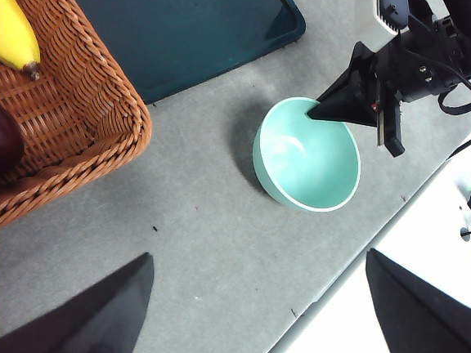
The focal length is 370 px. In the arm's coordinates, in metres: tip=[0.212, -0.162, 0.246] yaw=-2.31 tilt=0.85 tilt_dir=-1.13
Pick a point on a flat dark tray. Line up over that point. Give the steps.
Flat dark tray: at (177, 24)
Where the gripper would land: (156, 306)
Error right in the image ≈ -0.012 m (measured in the arm's xy plane; from this camera angle, the point appears right of the landing spot)
Error up in the image ≈ 0.285 m
Image right, in the arm's axes = (cos(yaw), sin(yaw)) = (cos(-2.31), sin(-2.31)) = (-0.674, -0.739)
Image up, in the arm's axes = (-sin(yaw), cos(yaw)) = (0.739, -0.674)
Move = error right * image right + error up * image up = -0.012 * (-0.674, -0.739) + 0.285 * (0.739, -0.674) = (0.219, -0.183) m
New position = tip + move = (0.212, -0.162) + (0.219, -0.183) = (0.431, -0.345) m
Distance to move = sqrt(0.219^2 + (-0.183)^2) = 0.285 m
Lined up before the move (within 0.02 m)? 0.285 >= 0.02, so no
